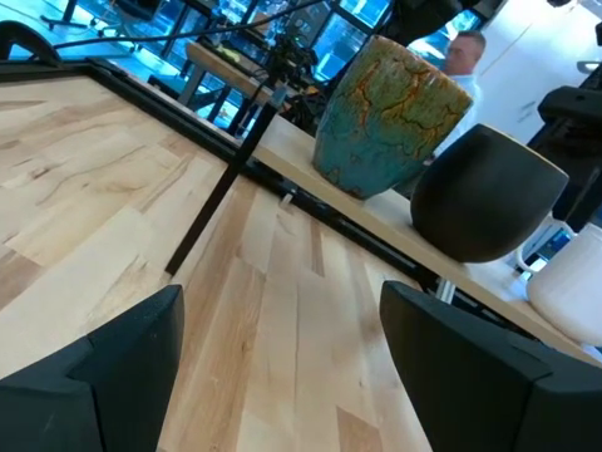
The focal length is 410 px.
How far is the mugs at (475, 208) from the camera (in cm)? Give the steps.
Real span ≈ 11.1 cm
Edge pixels: (445, 253), (519, 144)
Span in pixels = √((519 − 445)² + (253 − 144)²) = 132 px
Depth = focal length × real span / span in pixels = 410 × 11.1 / 132 = 34.5 cm
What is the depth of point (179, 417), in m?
0.27
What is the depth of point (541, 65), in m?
3.34
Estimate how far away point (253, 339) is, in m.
0.37
